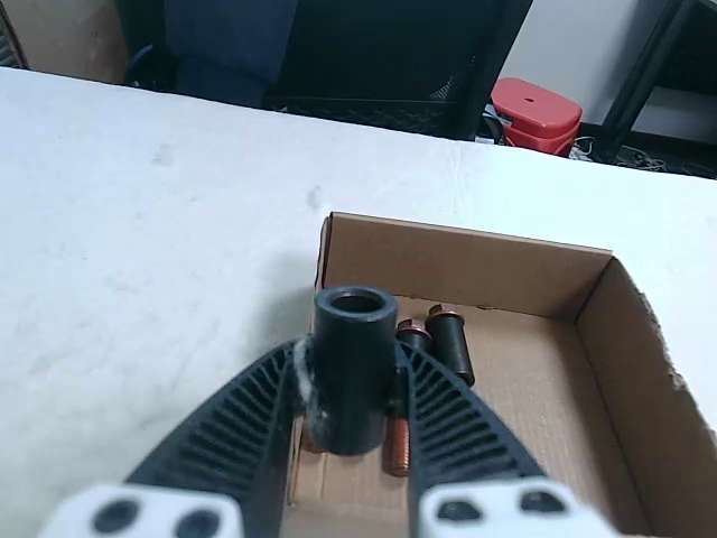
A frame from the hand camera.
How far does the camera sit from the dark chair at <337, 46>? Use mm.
595 millimeters
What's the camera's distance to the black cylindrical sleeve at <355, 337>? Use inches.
4.5 inches
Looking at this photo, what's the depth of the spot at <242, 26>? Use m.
0.444 meters
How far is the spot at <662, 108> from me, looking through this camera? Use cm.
214.7 centimeters
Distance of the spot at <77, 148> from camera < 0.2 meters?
No
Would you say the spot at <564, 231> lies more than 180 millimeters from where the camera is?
Yes
